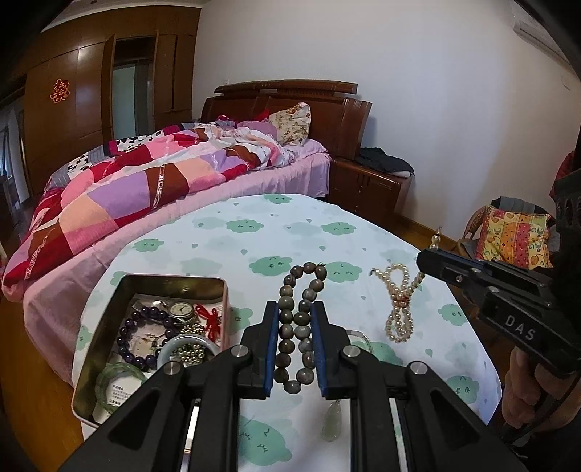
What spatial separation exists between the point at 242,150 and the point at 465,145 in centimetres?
153.0

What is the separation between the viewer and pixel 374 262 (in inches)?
14.19

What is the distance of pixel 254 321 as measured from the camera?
259 mm

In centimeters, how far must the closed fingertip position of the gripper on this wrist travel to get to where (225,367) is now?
6.8

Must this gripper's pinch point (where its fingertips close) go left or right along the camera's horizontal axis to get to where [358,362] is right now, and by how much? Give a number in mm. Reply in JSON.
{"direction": "right", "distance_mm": 23}

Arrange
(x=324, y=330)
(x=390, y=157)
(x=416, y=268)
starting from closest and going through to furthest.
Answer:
(x=324, y=330) < (x=416, y=268) < (x=390, y=157)

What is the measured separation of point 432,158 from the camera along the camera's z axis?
1.32m

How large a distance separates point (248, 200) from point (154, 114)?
117.62 inches

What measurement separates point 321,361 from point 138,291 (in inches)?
11.07

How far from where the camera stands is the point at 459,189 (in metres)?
1.29

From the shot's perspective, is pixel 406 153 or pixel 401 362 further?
pixel 406 153

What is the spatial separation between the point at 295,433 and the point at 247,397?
0.15 metres

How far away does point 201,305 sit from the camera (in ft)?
0.87

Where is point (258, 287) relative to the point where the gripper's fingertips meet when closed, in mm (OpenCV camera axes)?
(-47, 16, 174)

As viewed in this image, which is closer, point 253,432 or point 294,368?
point 253,432

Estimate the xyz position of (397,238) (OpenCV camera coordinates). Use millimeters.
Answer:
(213, -24, 423)

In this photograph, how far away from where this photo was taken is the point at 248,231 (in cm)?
40.4

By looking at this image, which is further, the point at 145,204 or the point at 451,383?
the point at 145,204

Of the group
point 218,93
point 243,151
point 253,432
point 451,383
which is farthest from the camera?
point 218,93

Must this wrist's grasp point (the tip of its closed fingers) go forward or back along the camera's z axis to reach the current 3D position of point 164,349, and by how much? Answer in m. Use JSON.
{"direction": "forward", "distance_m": 0.053}

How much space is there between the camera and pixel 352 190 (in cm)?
146.4

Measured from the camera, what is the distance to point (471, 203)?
1.27 meters

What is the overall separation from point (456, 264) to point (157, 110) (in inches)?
134.88

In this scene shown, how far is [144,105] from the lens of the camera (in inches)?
86.55

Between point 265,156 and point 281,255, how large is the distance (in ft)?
3.14

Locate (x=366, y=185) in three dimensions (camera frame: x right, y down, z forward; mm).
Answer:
(485, -430, 1382)

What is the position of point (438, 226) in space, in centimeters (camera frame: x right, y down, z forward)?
(116.8, -19.6, 152.0)
